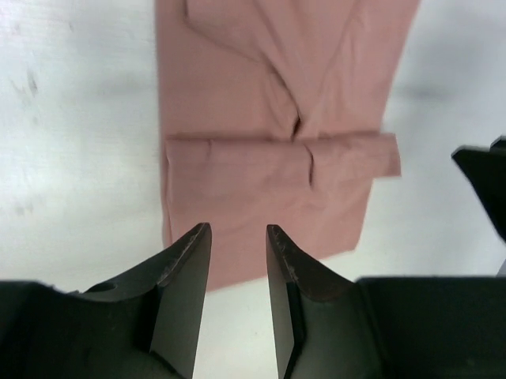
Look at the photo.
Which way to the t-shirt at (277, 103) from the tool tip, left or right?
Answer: Right.
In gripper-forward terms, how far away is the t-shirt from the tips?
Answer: Around 0.150 metres.
